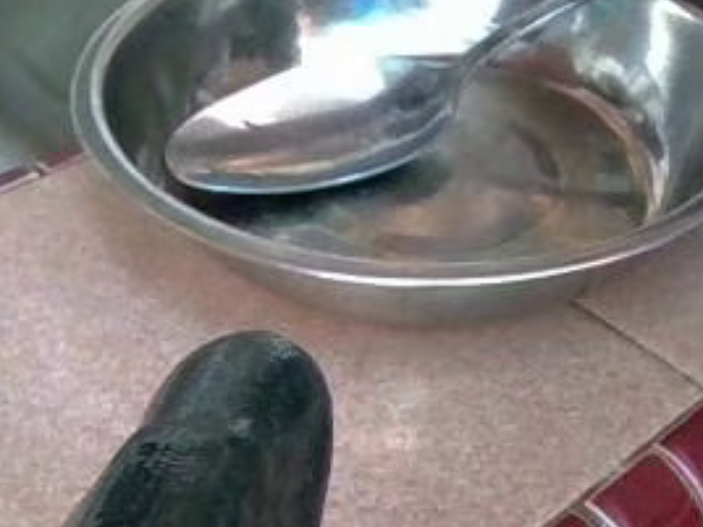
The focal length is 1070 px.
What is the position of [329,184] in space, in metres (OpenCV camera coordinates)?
(-0.004, -0.017, 0.238)

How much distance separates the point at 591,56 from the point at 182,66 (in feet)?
0.339

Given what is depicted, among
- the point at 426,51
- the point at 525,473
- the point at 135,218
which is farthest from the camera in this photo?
the point at 426,51

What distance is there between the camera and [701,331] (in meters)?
0.205

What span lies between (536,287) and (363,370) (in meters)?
0.037

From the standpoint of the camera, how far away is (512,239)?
23.2 centimetres

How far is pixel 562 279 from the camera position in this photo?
0.190m

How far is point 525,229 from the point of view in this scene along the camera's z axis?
0.771 ft

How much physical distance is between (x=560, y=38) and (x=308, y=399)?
0.646 ft

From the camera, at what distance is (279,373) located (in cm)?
9.8

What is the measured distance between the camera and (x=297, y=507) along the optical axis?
0.307 ft

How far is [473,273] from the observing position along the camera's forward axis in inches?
7.30

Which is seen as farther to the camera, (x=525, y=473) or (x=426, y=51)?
(x=426, y=51)

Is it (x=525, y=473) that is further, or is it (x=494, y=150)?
(x=494, y=150)

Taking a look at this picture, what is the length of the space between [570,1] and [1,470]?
17.0 centimetres

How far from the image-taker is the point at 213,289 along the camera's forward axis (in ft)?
0.722

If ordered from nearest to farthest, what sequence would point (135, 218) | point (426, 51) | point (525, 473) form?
1. point (525, 473)
2. point (135, 218)
3. point (426, 51)

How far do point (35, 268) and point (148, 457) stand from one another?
15.5 cm

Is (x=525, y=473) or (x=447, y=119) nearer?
(x=525, y=473)

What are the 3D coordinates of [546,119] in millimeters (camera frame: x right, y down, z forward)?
(50, -36, 266)

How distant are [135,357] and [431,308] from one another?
0.185ft

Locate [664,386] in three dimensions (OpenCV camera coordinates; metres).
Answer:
(0.059, 0.023, 0.194)

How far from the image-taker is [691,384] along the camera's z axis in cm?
19.4
